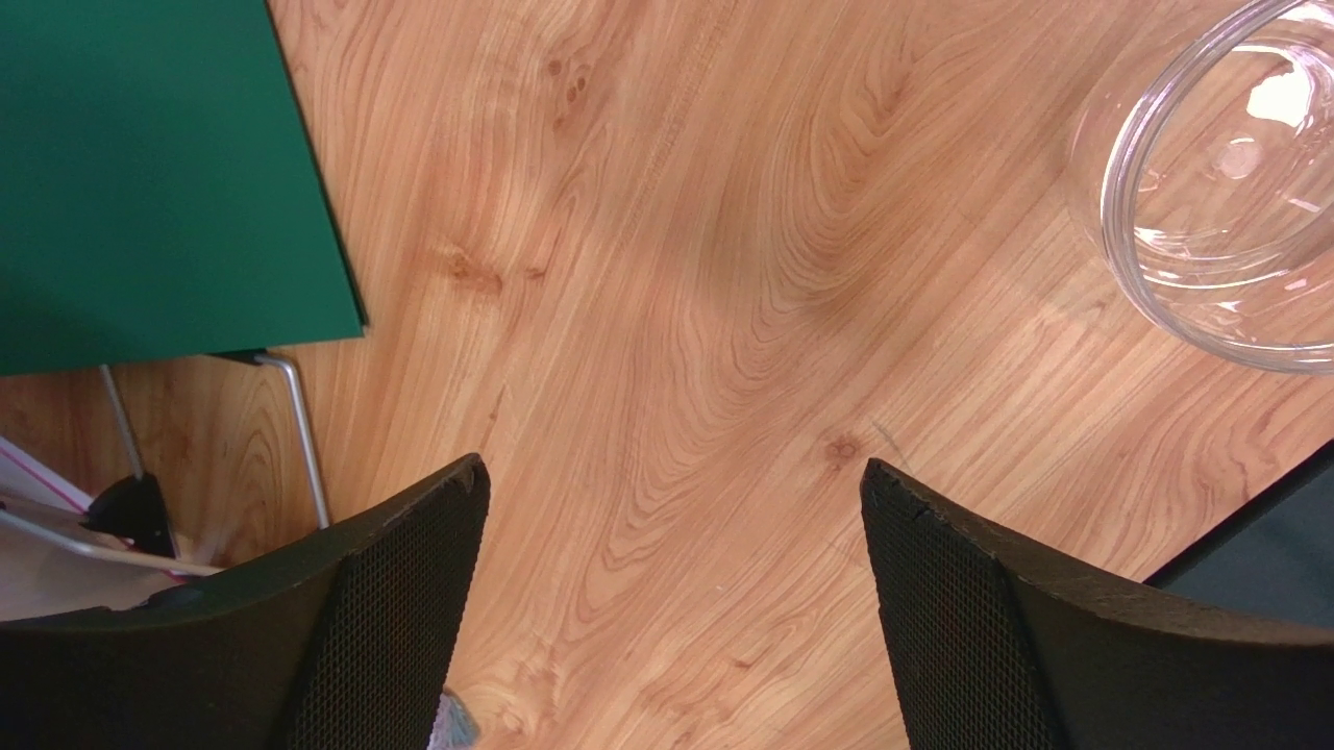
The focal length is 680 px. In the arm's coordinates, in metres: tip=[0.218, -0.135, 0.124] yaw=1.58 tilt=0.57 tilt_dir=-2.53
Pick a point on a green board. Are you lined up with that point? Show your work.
Green board: at (173, 251)
Going straight down, the gripper lands at: (784, 312)
Gap right in the image ≈ -0.277 m
Gap up in the image ≈ 0.007 m
Image right, in the arm's axes = (cos(yaw), sin(yaw)) = (cos(1.58), sin(1.58)) = (-0.009, 1.000)
Image up, in the arm's axes = (-sin(yaw), cos(yaw)) = (-1.000, -0.009)
Move = gap right × image right + gap up × image up = -0.277 × (-0.009, 1.000) + 0.007 × (-1.000, -0.009) = (-0.005, -0.277) m
New position = tip + move = (0.218, -0.135) + (-0.005, -0.277) = (0.213, -0.412) m
Length of the move = √((-0.005)² + (-0.277)²) = 0.277 m
Lined up (within 0.02 m)? 0.277 ≥ 0.02, so no
